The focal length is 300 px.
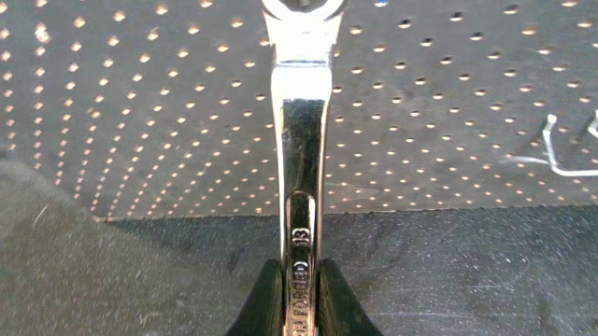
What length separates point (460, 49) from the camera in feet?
0.568

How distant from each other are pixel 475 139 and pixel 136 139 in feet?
0.883

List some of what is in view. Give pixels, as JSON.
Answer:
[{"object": "silver wrench", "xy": [301, 148]}]

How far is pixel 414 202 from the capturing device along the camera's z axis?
29.9 centimetres

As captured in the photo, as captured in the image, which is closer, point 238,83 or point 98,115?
point 238,83

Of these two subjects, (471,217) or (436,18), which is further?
(471,217)

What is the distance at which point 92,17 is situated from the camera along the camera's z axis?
0.565 feet

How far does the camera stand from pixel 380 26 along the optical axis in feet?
0.543

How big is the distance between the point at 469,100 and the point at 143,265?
0.344 meters

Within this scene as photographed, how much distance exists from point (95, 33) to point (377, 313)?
295 millimetres

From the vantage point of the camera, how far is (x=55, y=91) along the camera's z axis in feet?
0.711

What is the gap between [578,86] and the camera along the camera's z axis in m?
0.185

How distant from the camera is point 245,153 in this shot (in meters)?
0.258

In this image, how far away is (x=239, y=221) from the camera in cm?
33.9

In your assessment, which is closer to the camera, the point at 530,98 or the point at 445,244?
the point at 530,98

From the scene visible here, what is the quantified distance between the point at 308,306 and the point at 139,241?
319 mm

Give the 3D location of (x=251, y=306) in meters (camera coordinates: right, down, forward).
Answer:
(-0.010, 0.032, 0.071)

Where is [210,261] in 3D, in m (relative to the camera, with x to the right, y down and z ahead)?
(-0.087, 0.098, 0.317)
